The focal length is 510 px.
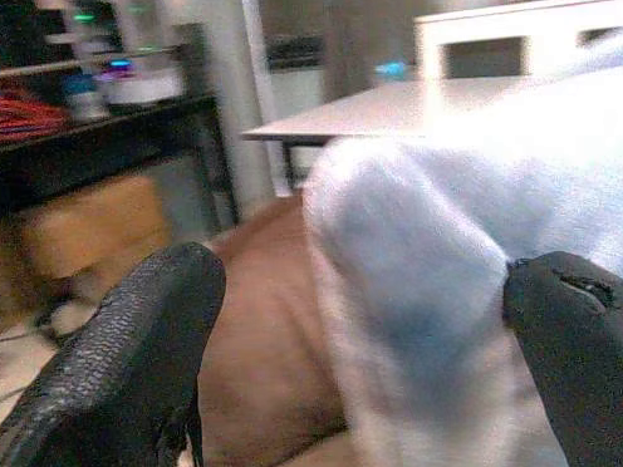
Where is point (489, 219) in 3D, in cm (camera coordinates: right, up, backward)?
(3.6, 0.3, -10.1)

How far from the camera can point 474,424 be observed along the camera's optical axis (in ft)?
0.345

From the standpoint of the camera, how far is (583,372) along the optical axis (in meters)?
0.074

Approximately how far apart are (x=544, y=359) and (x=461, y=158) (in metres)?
0.039

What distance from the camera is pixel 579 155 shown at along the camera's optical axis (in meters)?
0.104

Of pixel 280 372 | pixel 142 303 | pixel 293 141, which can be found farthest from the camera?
pixel 293 141

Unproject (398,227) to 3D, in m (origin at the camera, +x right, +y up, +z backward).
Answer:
(0.015, 0.001, -0.089)

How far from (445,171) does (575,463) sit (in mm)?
53

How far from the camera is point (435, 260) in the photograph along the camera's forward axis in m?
0.092

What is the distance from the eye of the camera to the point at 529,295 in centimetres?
8.9

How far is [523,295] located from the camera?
9.0 centimetres

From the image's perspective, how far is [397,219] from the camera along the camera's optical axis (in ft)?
0.289

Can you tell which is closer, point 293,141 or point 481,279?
point 481,279

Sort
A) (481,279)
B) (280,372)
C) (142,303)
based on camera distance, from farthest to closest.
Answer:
(280,372) → (481,279) → (142,303)

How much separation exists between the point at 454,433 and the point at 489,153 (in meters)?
0.059

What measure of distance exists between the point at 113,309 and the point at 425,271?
2.10 inches

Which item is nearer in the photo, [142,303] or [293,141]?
[142,303]

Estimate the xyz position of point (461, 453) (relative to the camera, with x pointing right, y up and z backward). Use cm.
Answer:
(3.2, -4.7, -10.7)

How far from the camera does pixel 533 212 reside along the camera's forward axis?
4.04 inches

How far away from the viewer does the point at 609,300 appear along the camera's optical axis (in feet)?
0.238

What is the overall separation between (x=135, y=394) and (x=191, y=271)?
0.024 meters

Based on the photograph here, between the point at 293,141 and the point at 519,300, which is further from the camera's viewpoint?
the point at 293,141
